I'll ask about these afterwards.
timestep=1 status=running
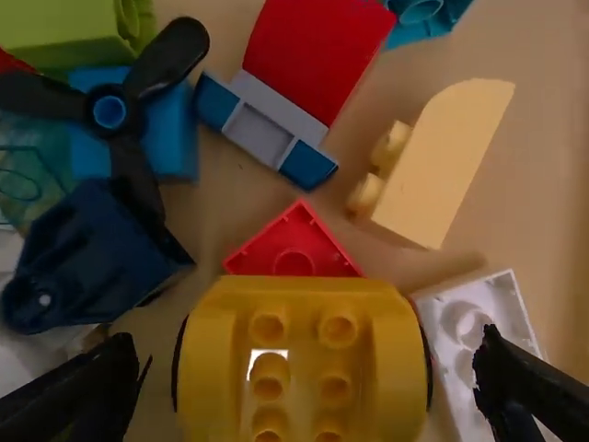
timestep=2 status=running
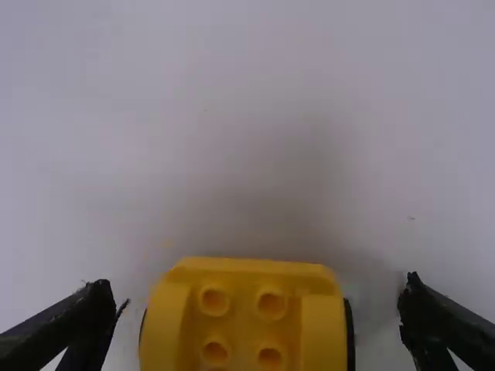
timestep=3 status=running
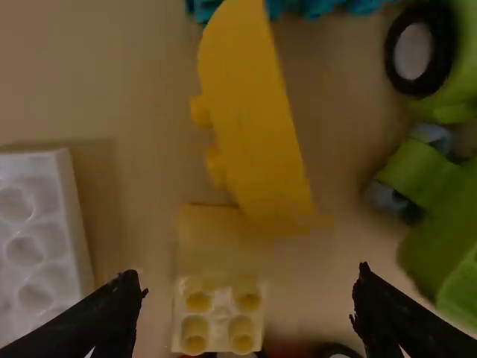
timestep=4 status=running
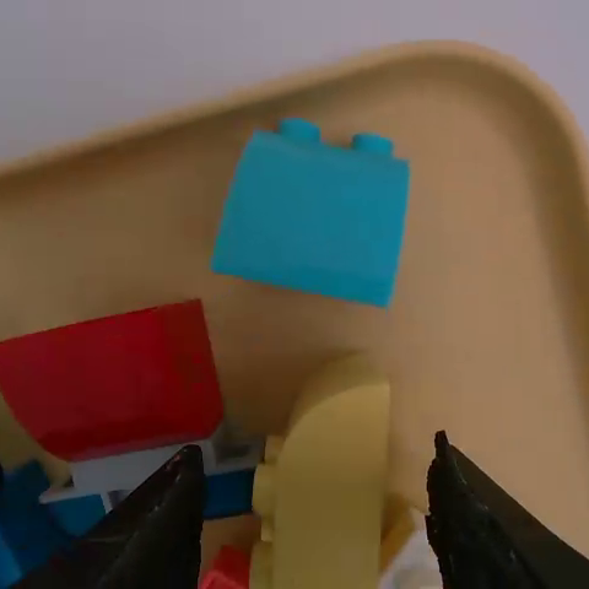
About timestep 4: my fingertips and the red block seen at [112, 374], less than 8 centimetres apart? yes
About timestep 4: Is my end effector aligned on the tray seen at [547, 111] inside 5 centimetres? no
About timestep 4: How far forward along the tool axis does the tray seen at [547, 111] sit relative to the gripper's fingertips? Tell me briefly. 4.1 centimetres ahead.
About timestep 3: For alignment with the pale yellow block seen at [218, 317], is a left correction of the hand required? yes
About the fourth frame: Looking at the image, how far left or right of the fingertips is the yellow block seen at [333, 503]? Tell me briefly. 0.3 centimetres to the right, approximately.
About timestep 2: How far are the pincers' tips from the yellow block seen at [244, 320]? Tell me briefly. 1.0 centimetres in a straight line.
